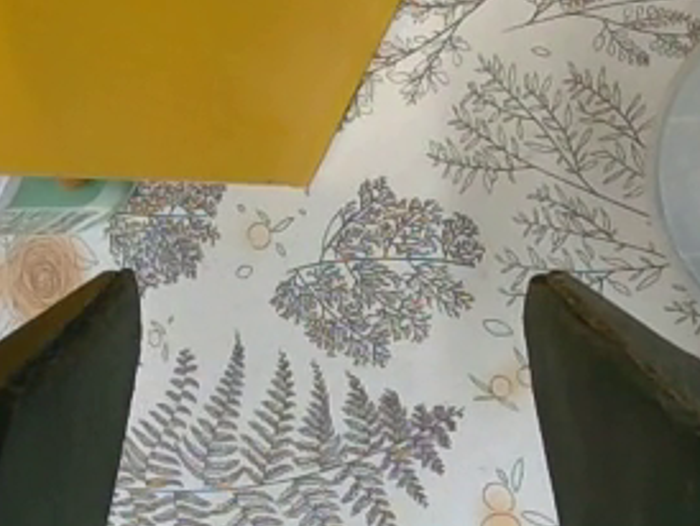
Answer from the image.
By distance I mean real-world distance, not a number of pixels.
Going straight from pixel (141,75) to pixel (249,134) covers 6 centimeters.
From the camera's viewpoint, the closer of pixel (141,75) and pixel (397,363) is pixel (141,75).
A straight line from pixel (397,363) to pixel (305,261) would be 5 centimeters long.
